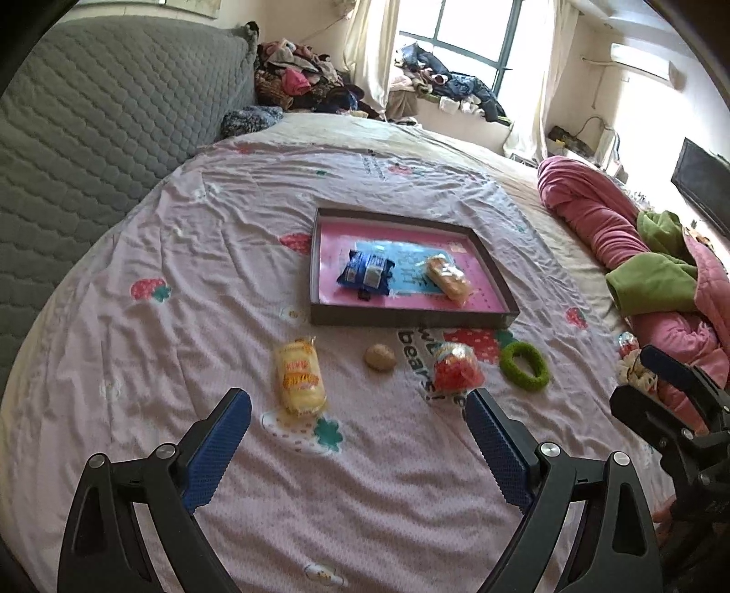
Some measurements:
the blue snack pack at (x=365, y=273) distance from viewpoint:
38 cm
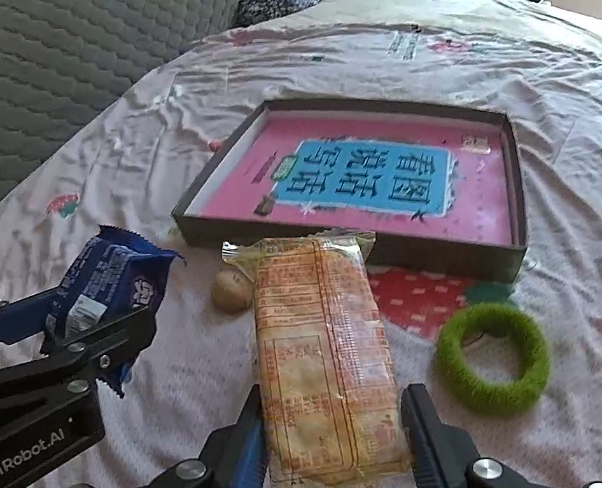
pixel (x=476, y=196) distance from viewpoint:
34 cm
